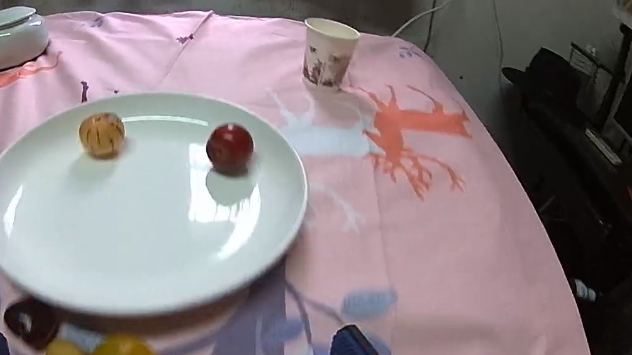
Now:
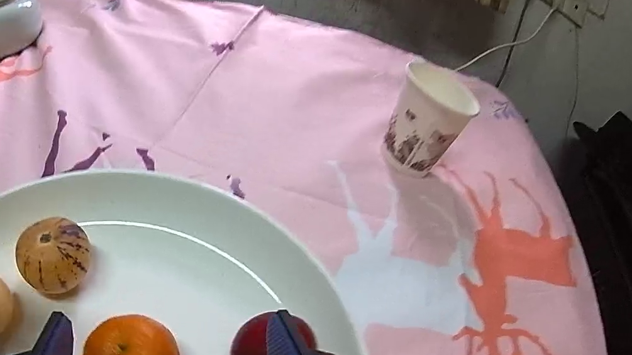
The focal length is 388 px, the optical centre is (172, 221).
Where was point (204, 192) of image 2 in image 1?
[189, 97]
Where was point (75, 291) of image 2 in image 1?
[116, 152]
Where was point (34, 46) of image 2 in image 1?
[46, 54]
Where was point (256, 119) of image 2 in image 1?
[214, 74]
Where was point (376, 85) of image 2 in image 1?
[299, 48]
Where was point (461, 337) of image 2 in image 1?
[368, 157]
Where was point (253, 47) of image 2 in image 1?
[207, 37]
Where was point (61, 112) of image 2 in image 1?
[83, 82]
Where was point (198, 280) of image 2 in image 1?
[190, 140]
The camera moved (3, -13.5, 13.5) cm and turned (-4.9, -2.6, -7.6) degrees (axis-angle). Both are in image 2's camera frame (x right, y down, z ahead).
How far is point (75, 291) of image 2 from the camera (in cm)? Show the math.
In image 1: (116, 152)
Lens distortion: small
Without the rotation = (116, 152) rotated by (4.9, 2.6, 7.6) degrees = (145, 112)
Shift in y = 112 - 291 = -179 px
Pixels from centre = 112 - 221 = -109 px
Depth = (focal length × move down - pixels from centre × move ahead) / shift = (388 × (-13.5) - (-109) × 13.5) / (-179) = (-5238 - (-1471.5)) / (-179) = -3766.5 / (-179) = 21.0 cm
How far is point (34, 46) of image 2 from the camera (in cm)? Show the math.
In image 1: (46, 54)
Lens distortion: too large to triangulate
Depth ≈ 44.0 cm
